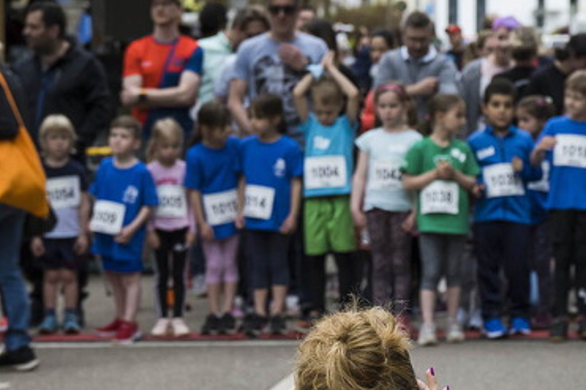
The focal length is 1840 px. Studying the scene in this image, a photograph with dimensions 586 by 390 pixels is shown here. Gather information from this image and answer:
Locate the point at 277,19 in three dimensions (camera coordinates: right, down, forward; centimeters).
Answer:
(-12, -138, 1462)

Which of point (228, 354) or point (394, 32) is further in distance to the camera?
point (394, 32)

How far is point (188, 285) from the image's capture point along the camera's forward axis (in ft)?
55.6

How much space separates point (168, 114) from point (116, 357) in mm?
3988

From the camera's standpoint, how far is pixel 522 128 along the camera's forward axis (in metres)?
13.8

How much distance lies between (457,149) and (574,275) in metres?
1.85

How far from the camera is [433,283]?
12.6 m

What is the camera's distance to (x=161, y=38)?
15624 mm

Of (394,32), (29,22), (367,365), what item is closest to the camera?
(367,365)

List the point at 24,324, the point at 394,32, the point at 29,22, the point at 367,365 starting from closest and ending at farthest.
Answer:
the point at 367,365
the point at 24,324
the point at 29,22
the point at 394,32

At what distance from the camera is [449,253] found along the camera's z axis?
504 inches

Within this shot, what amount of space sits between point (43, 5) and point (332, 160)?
8.89ft

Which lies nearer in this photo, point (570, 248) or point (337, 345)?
point (337, 345)

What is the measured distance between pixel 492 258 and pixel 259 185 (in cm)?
175

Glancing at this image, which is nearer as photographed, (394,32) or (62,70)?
(62,70)

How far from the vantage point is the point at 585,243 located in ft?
42.2

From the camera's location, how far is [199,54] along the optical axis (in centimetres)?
1556

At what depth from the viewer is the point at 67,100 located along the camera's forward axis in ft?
47.3

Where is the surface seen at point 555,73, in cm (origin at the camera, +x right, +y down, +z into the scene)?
(209, -98, 1464)

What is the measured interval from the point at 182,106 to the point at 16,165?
432cm

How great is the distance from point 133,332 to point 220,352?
1.06m

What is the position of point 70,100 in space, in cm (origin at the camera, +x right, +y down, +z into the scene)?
(-172, -73, 1443)

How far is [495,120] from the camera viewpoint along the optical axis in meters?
12.9
